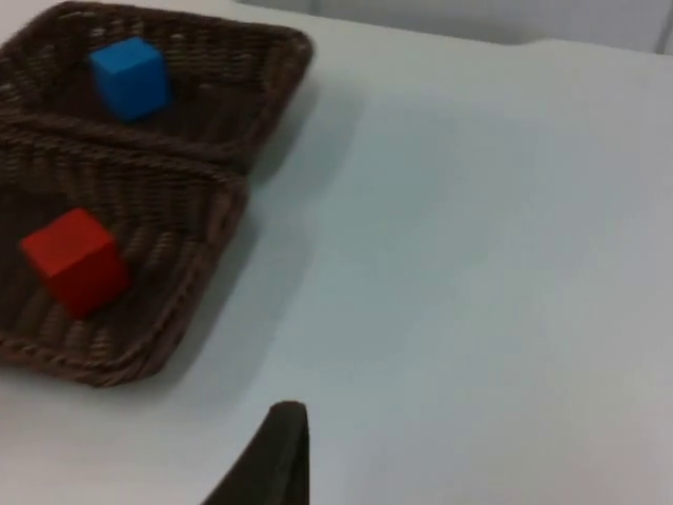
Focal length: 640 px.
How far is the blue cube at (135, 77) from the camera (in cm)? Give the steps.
Actual size ≈ 6.9 cm
Edge pixels: (99, 91), (165, 66)
Apparent size = √((165 - 99)² + (91 - 66)²) = 71 px
Distance = focal length × actual size / apparent size = 640 × 6.9 / 71 = 62.2 cm
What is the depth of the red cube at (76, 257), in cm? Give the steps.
Actual size ≈ 6.8 cm
Edge pixels: (54, 221), (104, 303)
Apparent size = √((104 - 54)² + (303 - 221)²) = 96 px
Distance = focal length × actual size / apparent size = 640 × 6.8 / 96 = 45.3 cm
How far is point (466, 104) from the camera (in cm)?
64.3
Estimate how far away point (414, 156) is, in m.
0.595
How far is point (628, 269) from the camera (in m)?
0.495
